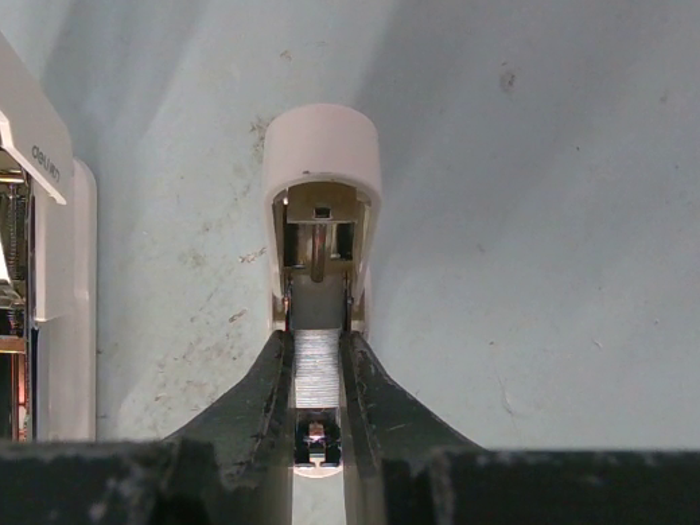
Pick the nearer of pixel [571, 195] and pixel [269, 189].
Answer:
Pixel [269, 189]
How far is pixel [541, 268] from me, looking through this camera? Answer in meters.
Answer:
About 0.176m
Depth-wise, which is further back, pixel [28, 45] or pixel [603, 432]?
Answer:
Pixel [603, 432]
